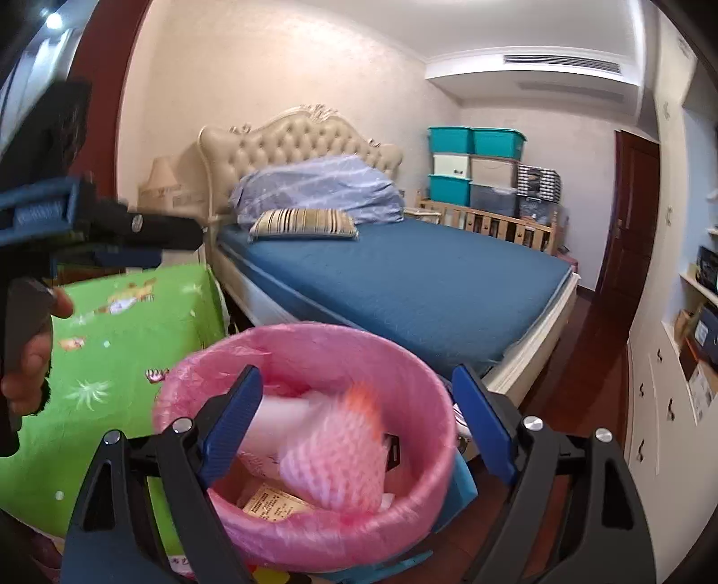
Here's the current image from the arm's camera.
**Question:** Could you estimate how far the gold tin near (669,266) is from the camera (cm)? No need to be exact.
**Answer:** can't see any gold tin

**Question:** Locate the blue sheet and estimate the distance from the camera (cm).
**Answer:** (425,279), 92 centimeters

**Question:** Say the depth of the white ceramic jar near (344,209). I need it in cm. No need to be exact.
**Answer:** not found

